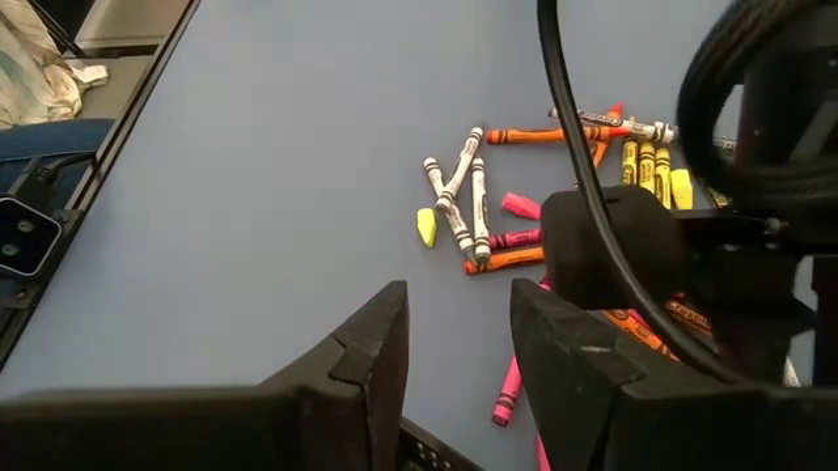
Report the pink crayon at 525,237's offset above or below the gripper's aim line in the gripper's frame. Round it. The up/down move of the end effector in its own frame that lines it up with the pink crayon at 525,237 is 4 cm down.
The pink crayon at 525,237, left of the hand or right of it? Measured against the claw, the pink crayon at 525,237 lies right.
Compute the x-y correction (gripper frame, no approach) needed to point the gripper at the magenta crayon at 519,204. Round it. The in-plane displacement from the gripper axis to the magenta crayon at 519,204 amounts to 5 cm to the right and 2 cm down.
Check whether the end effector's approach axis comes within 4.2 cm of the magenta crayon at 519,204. No.
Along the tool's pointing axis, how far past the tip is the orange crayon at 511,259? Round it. Measured along the approach axis, the fingertips are short of the orange crayon at 511,259 by 14 cm.
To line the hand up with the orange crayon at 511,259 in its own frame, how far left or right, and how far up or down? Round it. To center the orange crayon at 511,259 on the tool axis, the gripper moves 5 cm to the right and 5 cm down.
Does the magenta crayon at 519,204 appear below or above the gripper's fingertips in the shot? The magenta crayon at 519,204 appears above the gripper's fingertips in the shot.
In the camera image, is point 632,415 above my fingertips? No.
